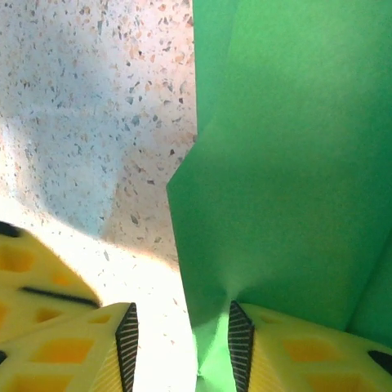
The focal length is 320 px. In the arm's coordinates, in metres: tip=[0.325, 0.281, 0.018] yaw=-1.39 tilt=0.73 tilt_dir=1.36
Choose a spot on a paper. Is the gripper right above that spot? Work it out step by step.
Paper: at (301, 163)
Where the gripper would land: (202, 305)
Gap right in the picture ~ 0.029 m
Gap up in the picture ~ 0.046 m
Picture right, in the arm's axes = (cos(yaw), sin(yaw)) = (cos(-1.39), sin(-1.39)) = (0.180, -0.984)
Picture up, in the arm's axes = (-sin(yaw), cos(yaw)) = (0.984, 0.180)
Move = gap right * picture right + gap up * picture up = 0.029 * (0.180, -0.984) + 0.046 * (0.984, 0.180) = (0.050, -0.020) m
Goal = tip + move = (0.325, 0.281) + (0.050, -0.020) = (0.375, 0.261) m
Distance to move = sqrt(0.050**2 + (-0.020)**2) = 0.054 m
Lined up (within 0.02 m)? 0.054 >= 0.02, so no
